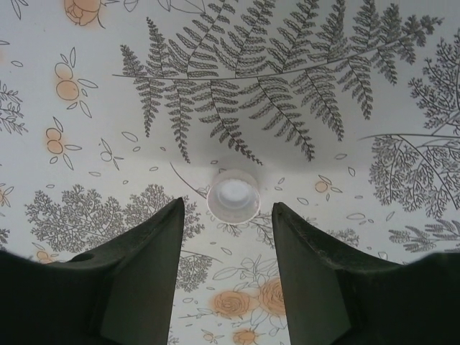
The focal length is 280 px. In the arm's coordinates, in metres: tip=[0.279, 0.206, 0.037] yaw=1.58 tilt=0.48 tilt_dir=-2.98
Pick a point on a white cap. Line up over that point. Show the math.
White cap: at (233, 195)
Going straight down, the gripper lands at: (232, 186)
Offset right in the image ≈ 0.001 m
Offset up in the image ≈ -0.007 m
Image right, in the arm's axes = (cos(yaw), sin(yaw)) = (cos(1.58), sin(1.58)) = (-0.009, 1.000)
Image up, in the arm's axes = (-sin(yaw), cos(yaw)) = (-1.000, -0.009)
Move = offset right × image right + offset up × image up = 0.001 × (-0.009, 1.000) + (-0.007) × (-1.000, -0.009) = (0.007, 0.001) m
Target = tip + move = (0.279, 0.206) + (0.007, 0.001) = (0.286, 0.207) m
Length of the move = √(0.007² + 0.001²) = 0.007 m
Already lined up (within 0.02 m)? 0.007 < 0.02, so yes
